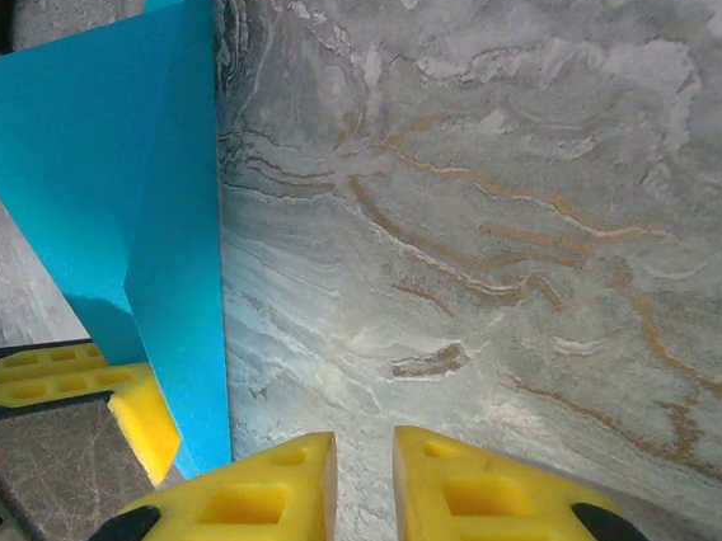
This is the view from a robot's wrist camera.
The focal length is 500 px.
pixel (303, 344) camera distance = 15 cm
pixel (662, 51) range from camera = 7 cm
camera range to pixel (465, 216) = 10 cm
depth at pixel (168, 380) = 16 cm
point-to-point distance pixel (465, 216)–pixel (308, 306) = 6 cm
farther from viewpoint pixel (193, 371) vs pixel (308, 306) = Pixel (193, 371)
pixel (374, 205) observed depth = 12 cm
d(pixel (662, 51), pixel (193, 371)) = 16 cm
